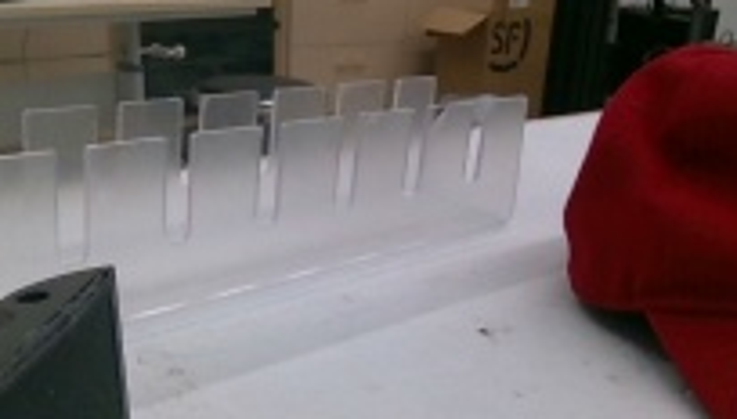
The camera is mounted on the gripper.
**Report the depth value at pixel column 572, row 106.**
It's about 164.6 centimeters away.

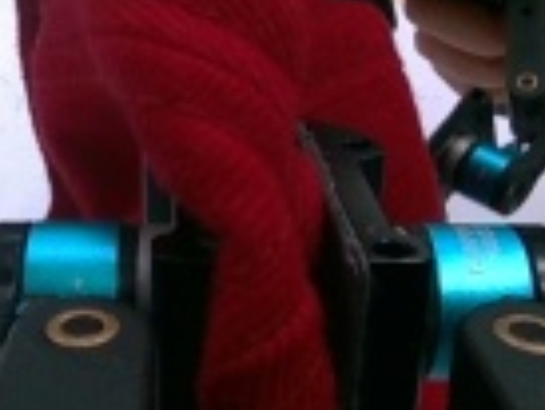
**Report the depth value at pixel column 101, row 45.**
It's about 8.1 centimeters away.

